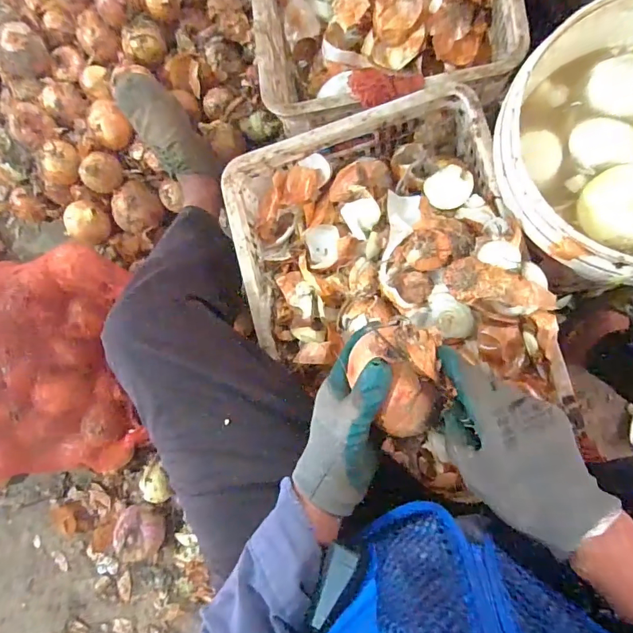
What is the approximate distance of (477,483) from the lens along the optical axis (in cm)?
35.9

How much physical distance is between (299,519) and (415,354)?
0.605ft

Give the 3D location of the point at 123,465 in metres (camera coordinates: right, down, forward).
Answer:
(-0.394, 0.305, 0.863)

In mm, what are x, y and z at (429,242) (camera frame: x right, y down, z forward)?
(139, -91, 519)

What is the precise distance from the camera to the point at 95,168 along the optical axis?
2.644 feet

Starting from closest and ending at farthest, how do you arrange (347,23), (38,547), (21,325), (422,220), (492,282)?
(492,282) → (422,220) → (347,23) → (21,325) → (38,547)

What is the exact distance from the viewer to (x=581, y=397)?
0.753 meters

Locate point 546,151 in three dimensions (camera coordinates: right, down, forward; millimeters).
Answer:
(281, -202, 518)

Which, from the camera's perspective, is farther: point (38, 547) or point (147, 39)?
point (38, 547)

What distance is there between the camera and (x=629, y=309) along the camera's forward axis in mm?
673

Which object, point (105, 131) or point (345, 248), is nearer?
point (345, 248)

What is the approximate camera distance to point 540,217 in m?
0.456

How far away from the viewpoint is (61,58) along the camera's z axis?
81.8 cm

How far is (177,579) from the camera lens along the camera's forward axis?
2.915 ft

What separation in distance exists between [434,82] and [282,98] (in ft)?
0.771

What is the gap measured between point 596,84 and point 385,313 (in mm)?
388

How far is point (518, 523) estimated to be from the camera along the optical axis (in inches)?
13.29

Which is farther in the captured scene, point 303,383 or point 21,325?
point 21,325

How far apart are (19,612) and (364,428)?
1.099m

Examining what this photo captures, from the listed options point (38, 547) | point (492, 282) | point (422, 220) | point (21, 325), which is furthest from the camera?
point (38, 547)

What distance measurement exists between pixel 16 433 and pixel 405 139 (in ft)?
2.948

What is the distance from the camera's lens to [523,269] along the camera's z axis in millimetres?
500

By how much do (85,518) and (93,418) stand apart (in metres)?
0.265
